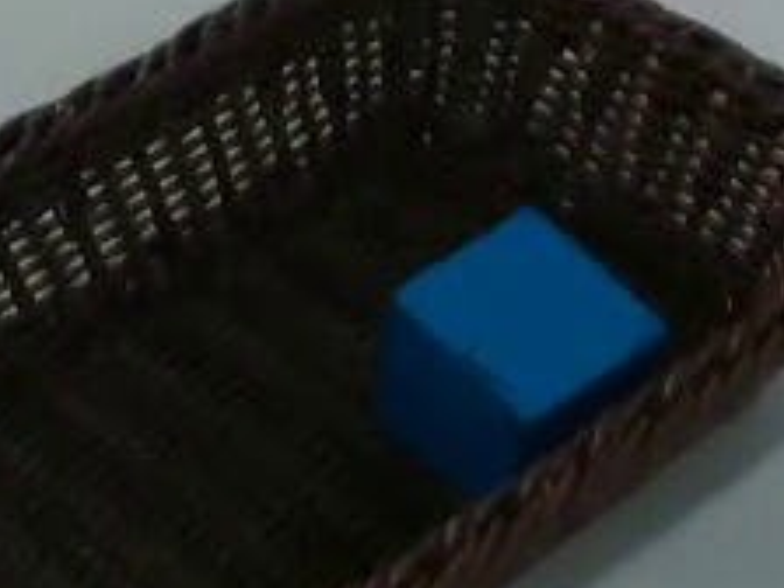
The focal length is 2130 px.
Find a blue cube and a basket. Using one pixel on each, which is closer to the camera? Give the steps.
Blue cube: at (512, 341), depth ~ 52.6 cm
Basket: at (50, 393), depth ~ 59.3 cm
Depths: 52.6 < 59.3
Answer: blue cube
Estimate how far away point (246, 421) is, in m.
0.58
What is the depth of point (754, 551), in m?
0.56
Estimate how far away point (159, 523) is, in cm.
55.7
